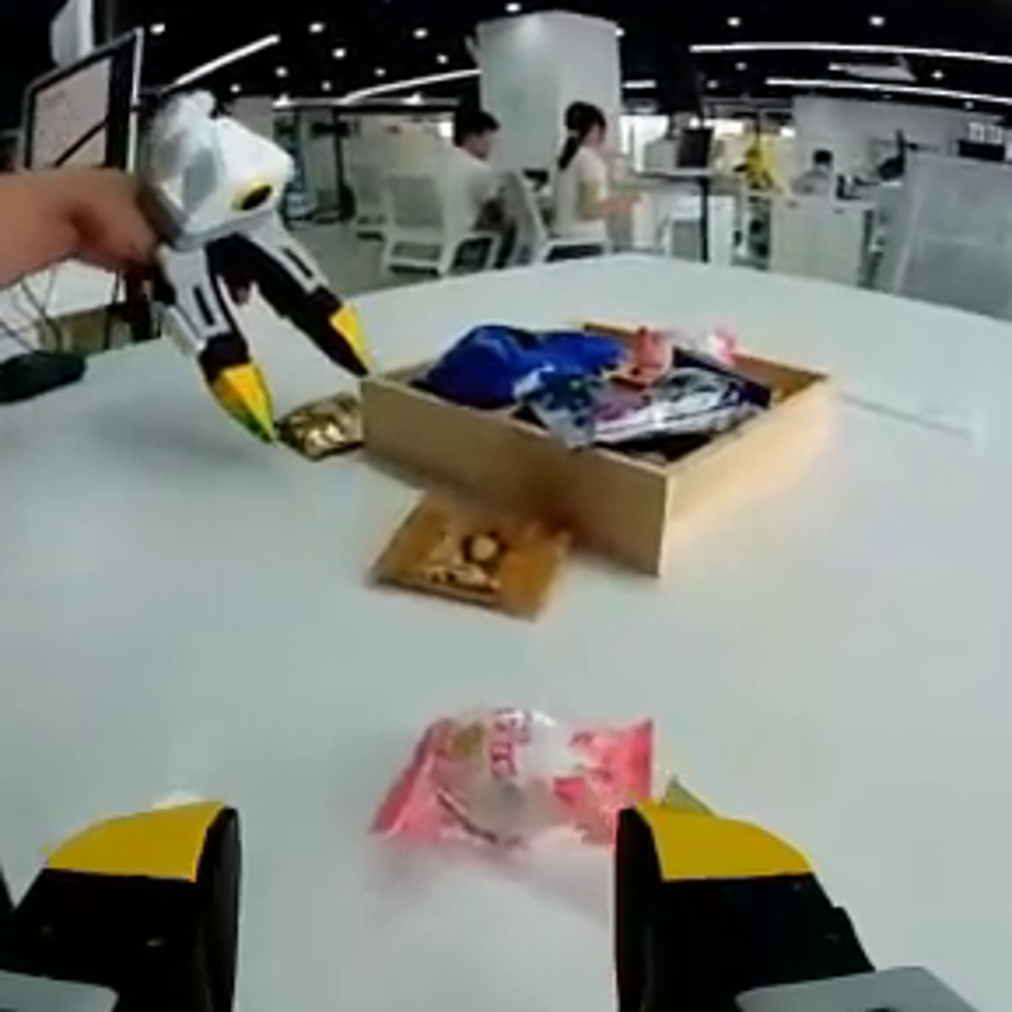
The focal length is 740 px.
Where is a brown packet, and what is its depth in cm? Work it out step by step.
Pixel: (460, 551)
Edges: (397, 535), (556, 576)
Apparent size = √((556 - 397)² + (576 - 535)²) = 164 px
True size ≈ 7.1 cm
Depth = focal length · true size / apparent size = 740 · 7.1 / 164 = 32.0 cm
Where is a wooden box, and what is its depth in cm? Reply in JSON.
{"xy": [625, 506], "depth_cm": 29.3}
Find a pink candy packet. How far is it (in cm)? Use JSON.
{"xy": [498, 775], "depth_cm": 17.0}
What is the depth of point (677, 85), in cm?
311.6
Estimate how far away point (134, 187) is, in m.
0.408
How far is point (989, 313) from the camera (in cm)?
98.6
